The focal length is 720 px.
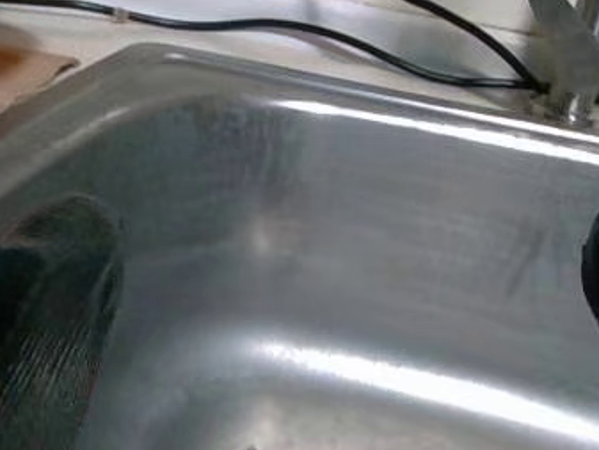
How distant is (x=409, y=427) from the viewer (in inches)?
17.23

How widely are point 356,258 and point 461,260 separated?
0.204 ft

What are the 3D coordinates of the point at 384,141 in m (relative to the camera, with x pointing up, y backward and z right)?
(0.048, -0.404, 0.048)

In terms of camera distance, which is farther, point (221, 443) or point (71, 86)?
point (221, 443)

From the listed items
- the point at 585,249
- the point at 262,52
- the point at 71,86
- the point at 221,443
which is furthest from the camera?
the point at 262,52

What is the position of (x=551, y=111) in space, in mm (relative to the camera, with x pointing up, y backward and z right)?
(69, -426, 152)

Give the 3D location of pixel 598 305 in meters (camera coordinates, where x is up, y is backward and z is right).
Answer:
(-0.011, -0.098, 0.041)

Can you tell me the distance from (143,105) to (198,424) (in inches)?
7.12

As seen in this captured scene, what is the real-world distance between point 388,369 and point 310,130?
0.160m

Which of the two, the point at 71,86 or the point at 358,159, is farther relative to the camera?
the point at 358,159

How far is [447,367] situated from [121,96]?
25.7cm

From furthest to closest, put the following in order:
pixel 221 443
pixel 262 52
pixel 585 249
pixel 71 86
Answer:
1. pixel 262 52
2. pixel 221 443
3. pixel 71 86
4. pixel 585 249

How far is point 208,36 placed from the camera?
47.8cm

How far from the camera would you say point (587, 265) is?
0.329 ft

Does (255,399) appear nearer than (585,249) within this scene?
No

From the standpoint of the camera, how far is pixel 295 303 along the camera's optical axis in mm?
449

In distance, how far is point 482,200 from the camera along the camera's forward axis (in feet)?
1.346

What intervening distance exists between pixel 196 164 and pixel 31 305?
0.315 meters

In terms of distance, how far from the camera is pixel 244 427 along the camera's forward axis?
1.369 feet

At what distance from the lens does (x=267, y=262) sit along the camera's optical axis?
43.4 centimetres

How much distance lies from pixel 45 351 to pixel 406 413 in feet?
1.297

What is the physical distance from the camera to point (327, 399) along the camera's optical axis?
444 millimetres

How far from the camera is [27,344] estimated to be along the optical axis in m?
0.069
